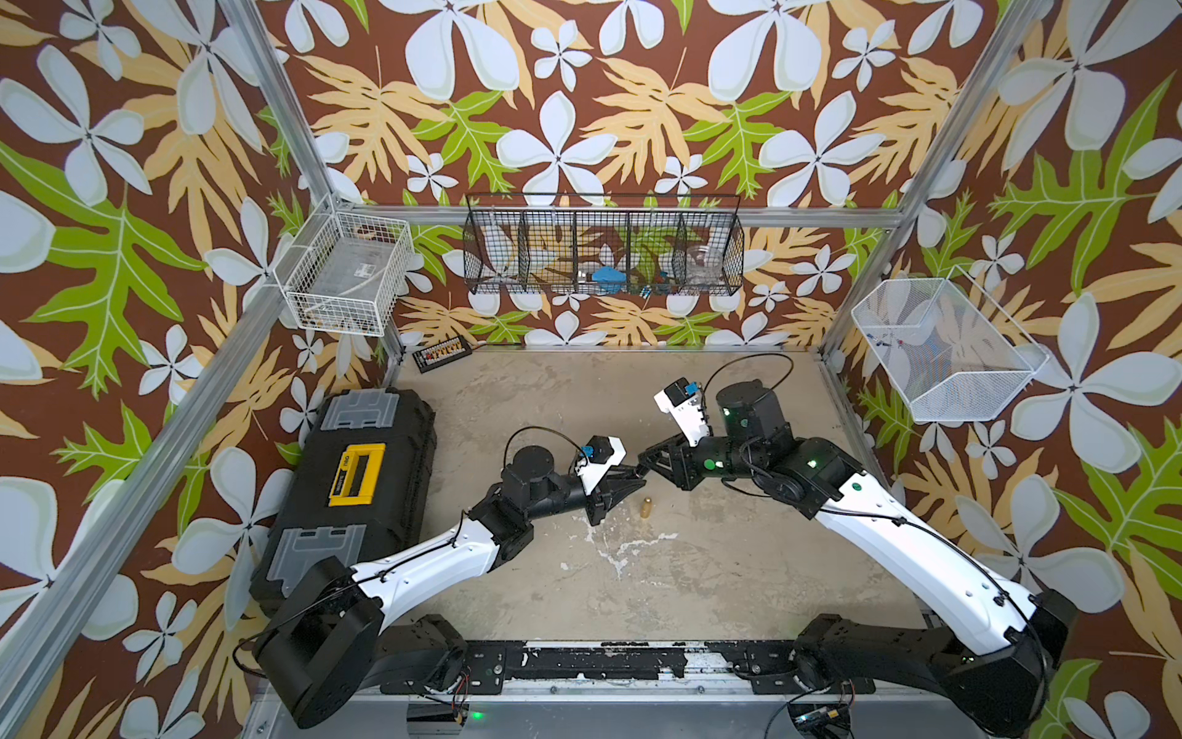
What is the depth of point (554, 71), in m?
0.758
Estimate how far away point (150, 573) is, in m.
0.550
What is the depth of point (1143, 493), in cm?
53.5
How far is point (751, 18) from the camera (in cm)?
70.5
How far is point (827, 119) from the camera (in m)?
0.819
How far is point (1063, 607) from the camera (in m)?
0.402
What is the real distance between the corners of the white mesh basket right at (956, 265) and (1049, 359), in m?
0.248
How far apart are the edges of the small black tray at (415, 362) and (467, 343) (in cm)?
14.2
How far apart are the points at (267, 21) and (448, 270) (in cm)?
49.6
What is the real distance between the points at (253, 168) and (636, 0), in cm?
66.0
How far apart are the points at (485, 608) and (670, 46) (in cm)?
101.2
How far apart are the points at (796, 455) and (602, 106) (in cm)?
67.8
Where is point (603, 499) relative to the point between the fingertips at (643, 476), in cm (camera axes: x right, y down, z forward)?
-6.7, 2.0, -6.6
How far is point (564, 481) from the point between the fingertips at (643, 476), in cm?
13.6
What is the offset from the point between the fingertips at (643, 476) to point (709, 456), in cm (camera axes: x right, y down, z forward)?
7.4, -5.0, -12.2
